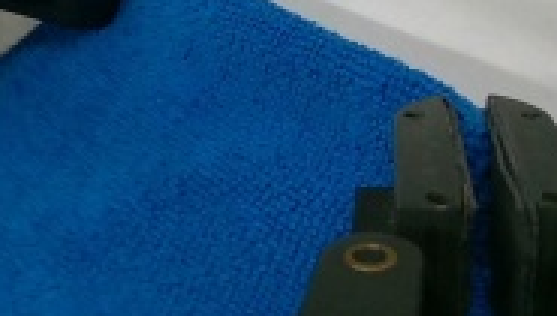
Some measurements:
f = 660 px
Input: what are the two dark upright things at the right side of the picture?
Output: the gripper's fingers
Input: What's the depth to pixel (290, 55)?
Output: Relative to the camera, pixel (290, 55) sits at a depth of 134 mm.
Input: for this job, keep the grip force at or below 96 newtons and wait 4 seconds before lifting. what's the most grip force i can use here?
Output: you can use up to 96 newtons.
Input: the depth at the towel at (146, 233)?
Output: The camera is separated from the towel at (146, 233) by 130 mm.
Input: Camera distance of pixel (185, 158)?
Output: Relative to the camera, pixel (185, 158) sits at a depth of 138 mm.
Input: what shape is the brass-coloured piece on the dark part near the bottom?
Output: it's a round ring with a hole in the middle.
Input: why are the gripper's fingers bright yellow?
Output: they aren't yellow, they're a dark, nearly black colour.
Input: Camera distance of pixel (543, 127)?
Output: The depth of pixel (543, 127) is 89 mm.
